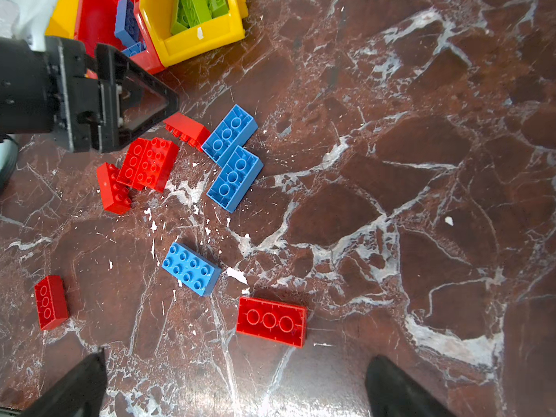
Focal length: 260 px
Does the red brick located at 271,321 fall at a range of less than 20in from the camera? Yes or no?
Yes.

Does point 516,306 fall at a range of less than 20in from the camera? Yes or no?
Yes.

Does point 15,216 fall at a range of less than 8in from the camera? Yes or no?
No.

